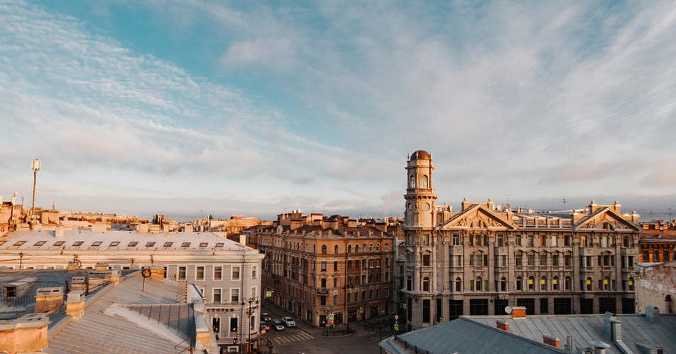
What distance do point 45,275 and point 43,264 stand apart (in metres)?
16.9

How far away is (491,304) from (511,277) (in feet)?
16.7

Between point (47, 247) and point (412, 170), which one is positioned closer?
point (47, 247)

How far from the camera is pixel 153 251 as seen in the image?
5438cm

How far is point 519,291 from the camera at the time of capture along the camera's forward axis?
66.7m

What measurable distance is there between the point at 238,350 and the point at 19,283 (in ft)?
92.1

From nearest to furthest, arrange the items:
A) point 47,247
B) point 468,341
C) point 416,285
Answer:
1. point 468,341
2. point 47,247
3. point 416,285

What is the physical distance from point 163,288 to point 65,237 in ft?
93.5

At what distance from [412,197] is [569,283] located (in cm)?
2794

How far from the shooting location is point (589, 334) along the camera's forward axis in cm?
3077

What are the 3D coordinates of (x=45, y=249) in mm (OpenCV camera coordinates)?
(-33988, 8435, 52231)

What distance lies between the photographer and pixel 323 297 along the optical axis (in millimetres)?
69230

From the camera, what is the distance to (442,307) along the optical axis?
64271mm

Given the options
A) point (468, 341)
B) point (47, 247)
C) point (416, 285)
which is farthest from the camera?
point (416, 285)

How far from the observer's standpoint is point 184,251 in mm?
55237

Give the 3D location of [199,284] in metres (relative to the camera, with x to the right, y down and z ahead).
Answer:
(-16.81, 13.08, 54.33)

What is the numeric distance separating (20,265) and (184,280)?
56.7 feet

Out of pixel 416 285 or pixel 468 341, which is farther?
pixel 416 285

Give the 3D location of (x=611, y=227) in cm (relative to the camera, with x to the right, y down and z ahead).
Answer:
(4253, 797, 7047)

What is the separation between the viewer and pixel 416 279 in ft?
210

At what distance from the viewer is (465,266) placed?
65.9 meters

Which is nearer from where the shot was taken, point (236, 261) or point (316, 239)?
point (236, 261)

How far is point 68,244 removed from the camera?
54220mm
